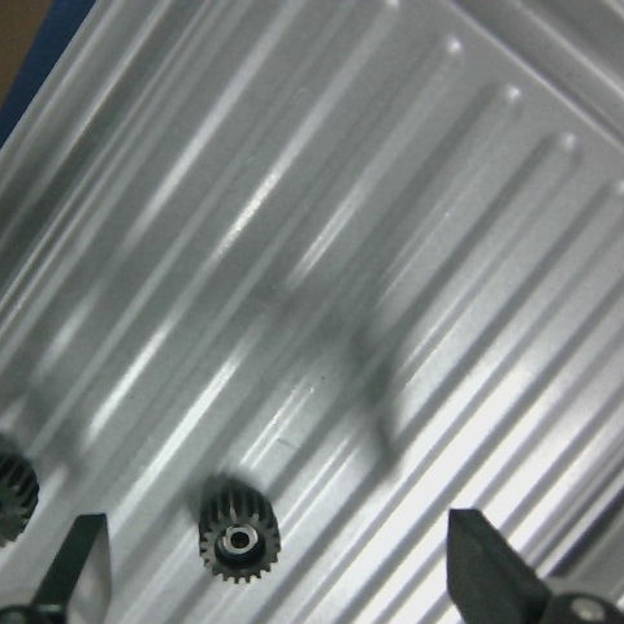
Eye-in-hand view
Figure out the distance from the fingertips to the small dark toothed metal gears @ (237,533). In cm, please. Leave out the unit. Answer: 1.0
